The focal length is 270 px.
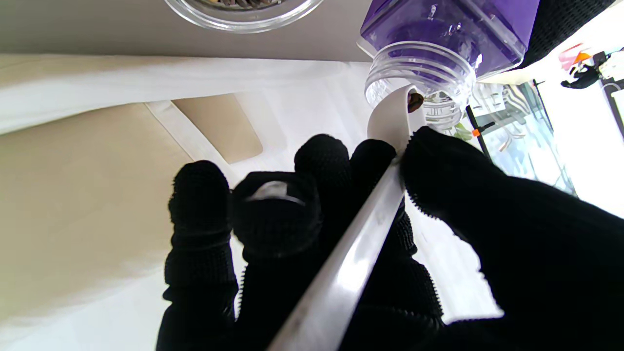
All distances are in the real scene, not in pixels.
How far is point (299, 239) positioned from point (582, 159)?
2828 millimetres

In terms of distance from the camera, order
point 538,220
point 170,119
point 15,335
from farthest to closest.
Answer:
point 170,119, point 15,335, point 538,220

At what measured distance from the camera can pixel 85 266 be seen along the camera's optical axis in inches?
10.73

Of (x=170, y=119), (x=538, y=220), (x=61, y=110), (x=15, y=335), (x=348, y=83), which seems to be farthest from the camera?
(x=348, y=83)

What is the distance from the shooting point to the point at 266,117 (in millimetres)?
455

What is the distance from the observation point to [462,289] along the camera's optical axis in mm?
581

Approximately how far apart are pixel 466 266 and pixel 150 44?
0.736 metres

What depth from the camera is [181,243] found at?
10.1cm

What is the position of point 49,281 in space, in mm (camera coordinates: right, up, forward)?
(-263, -106, 256)

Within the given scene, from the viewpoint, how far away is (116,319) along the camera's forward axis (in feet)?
0.889

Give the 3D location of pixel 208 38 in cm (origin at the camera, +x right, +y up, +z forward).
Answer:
(-16.2, 19.8, 39.0)

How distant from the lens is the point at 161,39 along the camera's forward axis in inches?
14.04

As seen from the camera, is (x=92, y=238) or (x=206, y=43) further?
(x=206, y=43)

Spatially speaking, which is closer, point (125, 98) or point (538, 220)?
point (538, 220)

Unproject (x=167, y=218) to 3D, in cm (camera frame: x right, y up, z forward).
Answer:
(-18.5, -5.5, 32.6)

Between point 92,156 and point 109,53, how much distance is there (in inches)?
5.60

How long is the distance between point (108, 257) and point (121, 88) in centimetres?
20.9

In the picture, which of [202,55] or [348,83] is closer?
[202,55]

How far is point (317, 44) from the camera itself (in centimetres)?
50.9

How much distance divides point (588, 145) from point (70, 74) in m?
2.900

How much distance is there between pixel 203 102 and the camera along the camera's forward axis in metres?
0.407

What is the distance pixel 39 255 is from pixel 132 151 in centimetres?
13.9

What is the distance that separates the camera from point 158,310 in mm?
290
